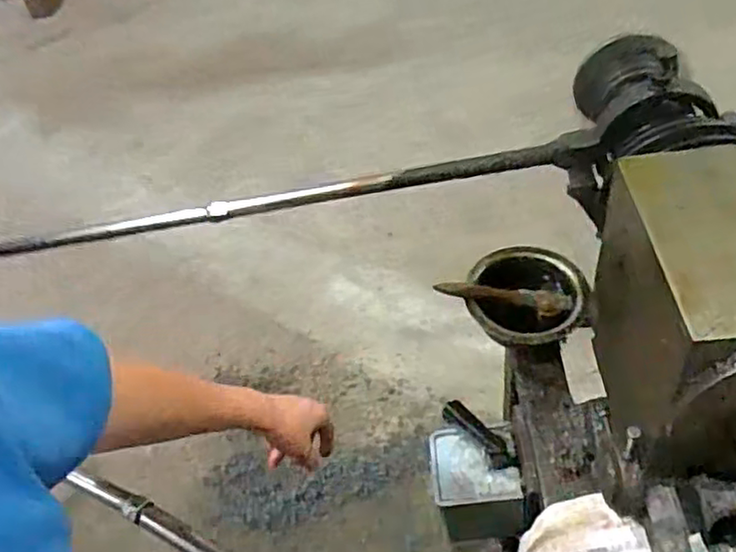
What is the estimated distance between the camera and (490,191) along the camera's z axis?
1.730 meters

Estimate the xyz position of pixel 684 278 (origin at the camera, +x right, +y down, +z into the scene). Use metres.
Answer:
(0.200, 0.002, 0.406)

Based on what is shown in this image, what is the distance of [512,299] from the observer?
28.73 inches

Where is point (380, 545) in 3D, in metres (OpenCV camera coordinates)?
(0.027, 0.568, 1.391)

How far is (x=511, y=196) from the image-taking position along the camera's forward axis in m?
1.720

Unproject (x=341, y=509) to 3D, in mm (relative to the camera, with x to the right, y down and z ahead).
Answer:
(-56, 497, 1413)

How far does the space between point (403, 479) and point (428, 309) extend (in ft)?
1.562

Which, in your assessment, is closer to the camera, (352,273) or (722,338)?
(722,338)

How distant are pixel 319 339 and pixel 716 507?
1334 mm

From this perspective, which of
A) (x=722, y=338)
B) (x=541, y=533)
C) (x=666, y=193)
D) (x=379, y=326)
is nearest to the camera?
(x=722, y=338)

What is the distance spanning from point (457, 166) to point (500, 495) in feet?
1.136

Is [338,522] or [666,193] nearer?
[666,193]

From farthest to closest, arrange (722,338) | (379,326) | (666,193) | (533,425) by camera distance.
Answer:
(379,326) → (533,425) → (666,193) → (722,338)

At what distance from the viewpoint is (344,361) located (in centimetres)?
167.6

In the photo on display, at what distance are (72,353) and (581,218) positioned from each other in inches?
56.85

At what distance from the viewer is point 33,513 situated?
29.0 cm

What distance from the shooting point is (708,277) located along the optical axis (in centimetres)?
40.2

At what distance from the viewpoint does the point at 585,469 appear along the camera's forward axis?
641mm

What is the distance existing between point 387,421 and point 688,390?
1.187 m

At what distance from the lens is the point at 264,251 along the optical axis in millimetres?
1874

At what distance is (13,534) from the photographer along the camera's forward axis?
27.1 cm

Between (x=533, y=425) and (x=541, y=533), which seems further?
(x=533, y=425)

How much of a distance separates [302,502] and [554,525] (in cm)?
90.7
